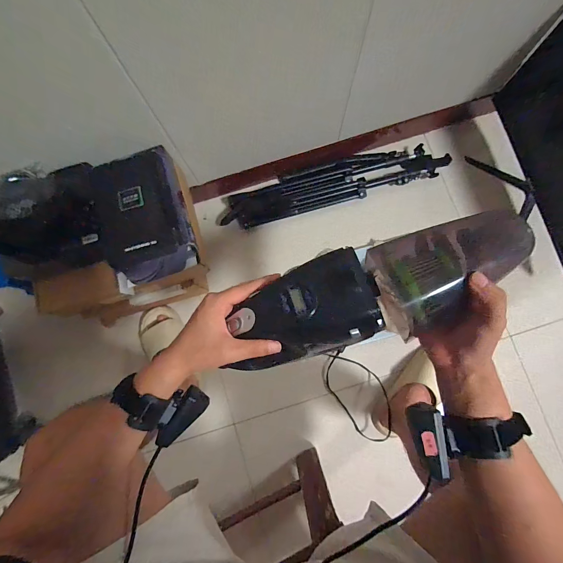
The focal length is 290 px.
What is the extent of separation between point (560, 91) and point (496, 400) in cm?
86.1

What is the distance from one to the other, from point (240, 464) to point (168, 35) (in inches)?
37.78

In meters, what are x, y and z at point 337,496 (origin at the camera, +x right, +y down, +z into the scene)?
(0.143, 0.550, 0.752)

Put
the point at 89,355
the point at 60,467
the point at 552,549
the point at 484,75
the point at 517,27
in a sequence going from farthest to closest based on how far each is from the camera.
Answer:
the point at 89,355 > the point at 484,75 > the point at 517,27 > the point at 60,467 > the point at 552,549

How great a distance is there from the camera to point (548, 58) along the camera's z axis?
0.73 m

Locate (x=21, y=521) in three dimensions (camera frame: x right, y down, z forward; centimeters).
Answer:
(-25.0, 23.1, 28.3)

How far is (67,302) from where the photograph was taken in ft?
2.06

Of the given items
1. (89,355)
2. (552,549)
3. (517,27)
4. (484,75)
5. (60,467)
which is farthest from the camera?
(89,355)

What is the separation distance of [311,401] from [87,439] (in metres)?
0.58

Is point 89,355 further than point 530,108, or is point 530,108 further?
point 89,355

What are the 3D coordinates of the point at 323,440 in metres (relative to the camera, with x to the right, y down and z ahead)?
(0.113, 0.428, 0.792)

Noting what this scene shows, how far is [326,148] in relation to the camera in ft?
2.81

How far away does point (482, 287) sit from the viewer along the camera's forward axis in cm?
26.7

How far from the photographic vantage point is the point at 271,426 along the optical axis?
2.681ft

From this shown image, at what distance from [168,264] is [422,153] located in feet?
2.50

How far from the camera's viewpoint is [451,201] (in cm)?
90.0

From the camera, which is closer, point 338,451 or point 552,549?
point 552,549

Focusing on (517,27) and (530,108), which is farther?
(530,108)

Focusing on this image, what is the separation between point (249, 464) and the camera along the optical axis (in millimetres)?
795

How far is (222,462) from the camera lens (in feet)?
2.59

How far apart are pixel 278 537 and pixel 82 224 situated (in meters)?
0.88

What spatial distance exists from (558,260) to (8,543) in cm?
113.4

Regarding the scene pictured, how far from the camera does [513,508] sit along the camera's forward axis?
285mm
